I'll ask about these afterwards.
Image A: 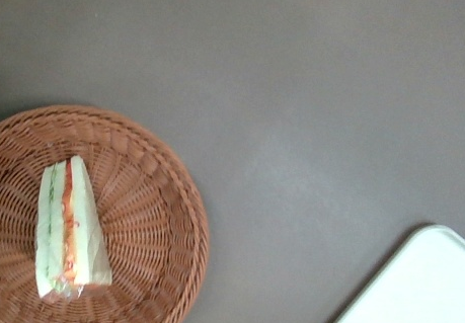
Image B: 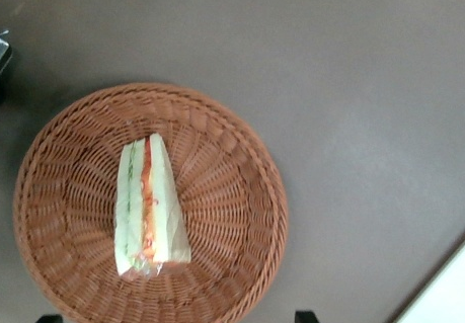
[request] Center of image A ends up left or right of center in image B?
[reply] Right.
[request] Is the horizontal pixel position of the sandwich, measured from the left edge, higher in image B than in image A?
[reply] Yes.
